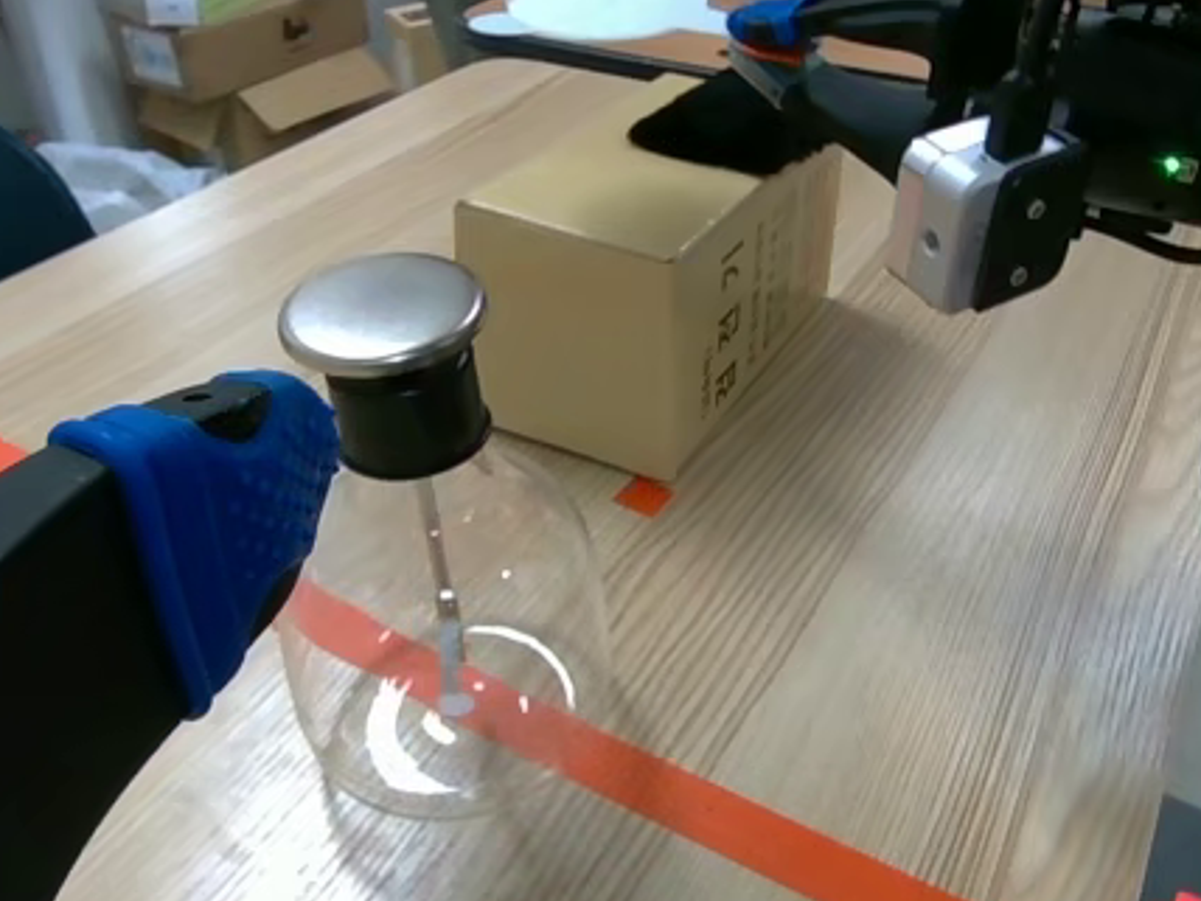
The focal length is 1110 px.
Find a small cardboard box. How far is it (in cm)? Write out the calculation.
Location: (273, 37)
Edges: (120, 65), (368, 29)
Apparent size = √((368 - 120)² + (65 - 29)²) = 251 px
Real size ≈ 49.1 cm
Depth = focal length · real size / apparent size = 1110 · 49.1 / 251 = 217.1 cm
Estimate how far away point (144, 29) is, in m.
2.12
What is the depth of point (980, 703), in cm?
35.5
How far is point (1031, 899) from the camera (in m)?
0.30
